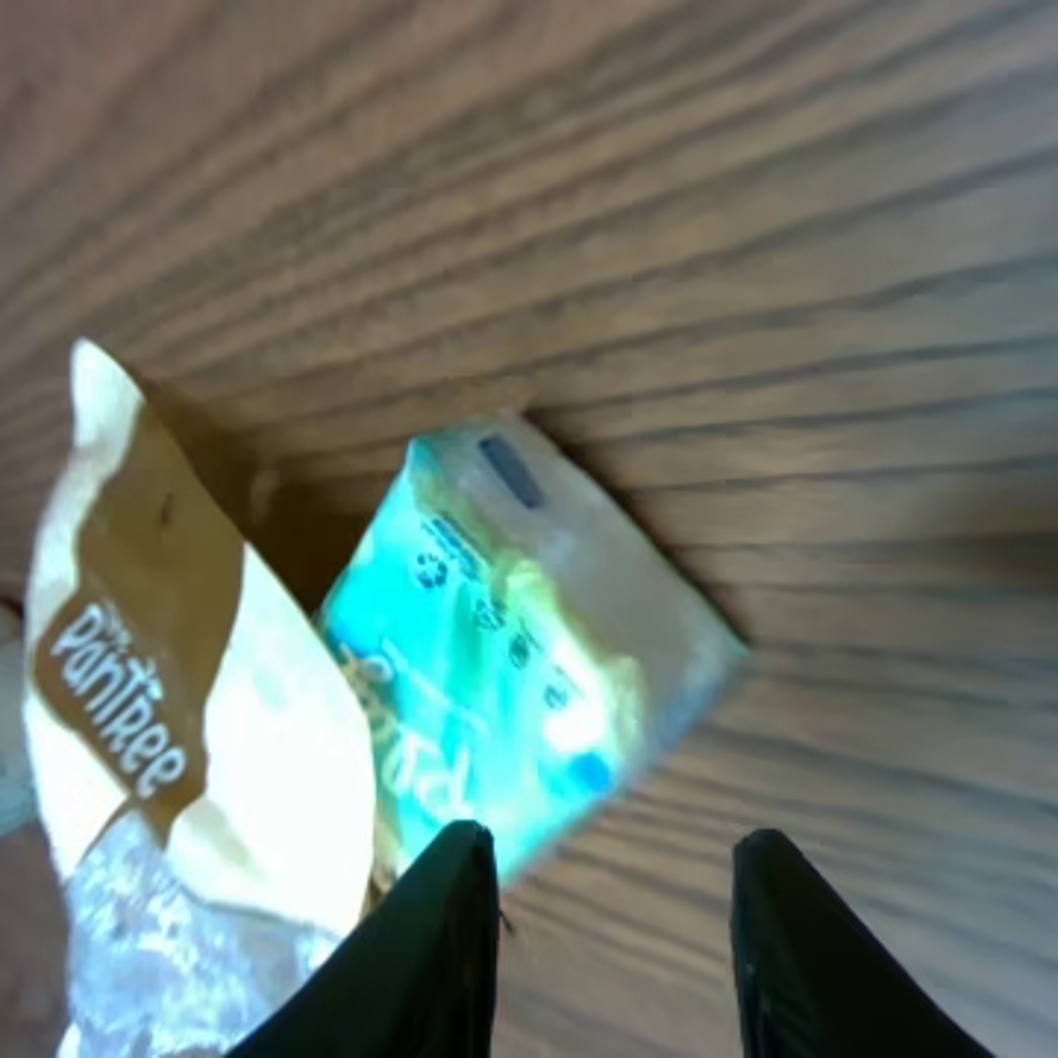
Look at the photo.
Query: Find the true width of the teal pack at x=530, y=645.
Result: Approximately 48 millimeters
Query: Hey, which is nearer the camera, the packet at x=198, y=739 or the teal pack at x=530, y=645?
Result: The teal pack
